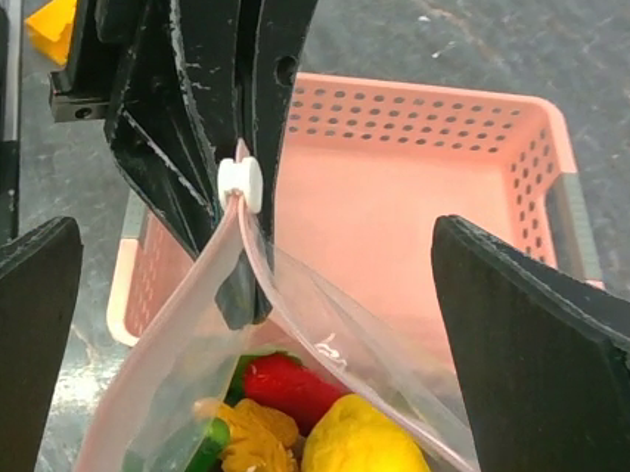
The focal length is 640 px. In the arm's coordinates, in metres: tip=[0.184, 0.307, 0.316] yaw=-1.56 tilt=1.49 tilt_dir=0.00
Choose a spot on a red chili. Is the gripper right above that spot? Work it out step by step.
Red chili: pixel (285, 388)
Going straight down, the gripper lands at: (242, 312)
Error right in the picture: about 0.027 m
Error up in the picture: about 0.009 m (measured in the arm's xy plane; from this camera angle, the point appears below the landing spot)
Picture right, in the arm's axes = (cos(yaw), sin(yaw)) = (cos(-1.56), sin(-1.56)) = (0.011, -1.000)
Picture up, in the arm's axes = (-sin(yaw), cos(yaw)) = (1.000, 0.011)
Move = error right * picture right + error up * picture up = 0.027 * (0.011, -1.000) + 0.009 * (1.000, 0.011) = (0.009, -0.027) m
New position = tip + move = (0.184, 0.307) + (0.009, -0.027) = (0.193, 0.280) m
Length of the move = sqrt(0.009^2 + (-0.027)^2) = 0.028 m
Lined up (within 0.02 m)? 0.028 >= 0.02, so no
